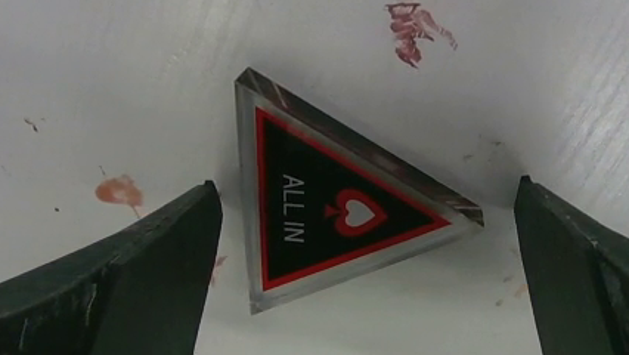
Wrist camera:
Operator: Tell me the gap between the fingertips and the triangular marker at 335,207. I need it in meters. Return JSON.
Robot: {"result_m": 0.008}
